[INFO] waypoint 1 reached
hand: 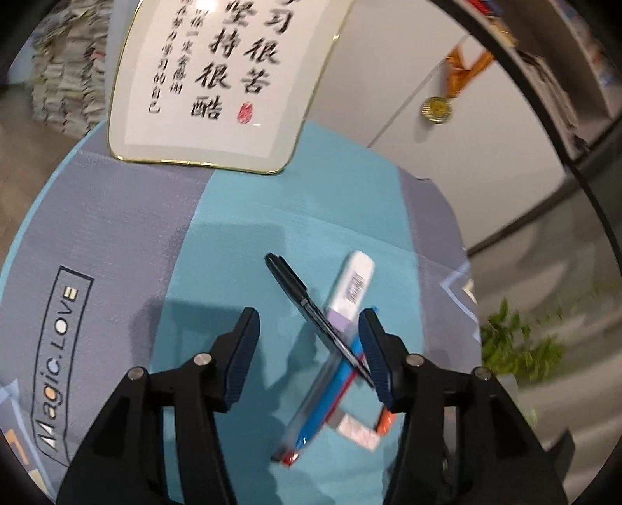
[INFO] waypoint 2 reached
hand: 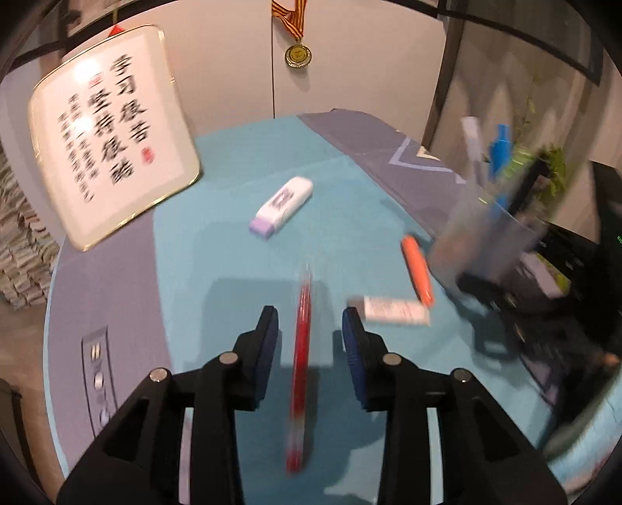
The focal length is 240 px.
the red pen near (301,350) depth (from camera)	14.7 centimetres.
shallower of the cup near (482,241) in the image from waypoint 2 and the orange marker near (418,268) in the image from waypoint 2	The cup.
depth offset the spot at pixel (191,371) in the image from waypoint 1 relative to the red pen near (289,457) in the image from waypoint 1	-6.0 centimetres.
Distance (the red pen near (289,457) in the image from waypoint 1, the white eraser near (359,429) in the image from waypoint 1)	5.9 centimetres.
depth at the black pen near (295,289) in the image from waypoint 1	18.4 centimetres.
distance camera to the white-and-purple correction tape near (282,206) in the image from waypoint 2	21.1 centimetres.
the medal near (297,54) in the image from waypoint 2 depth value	40.3 centimetres.
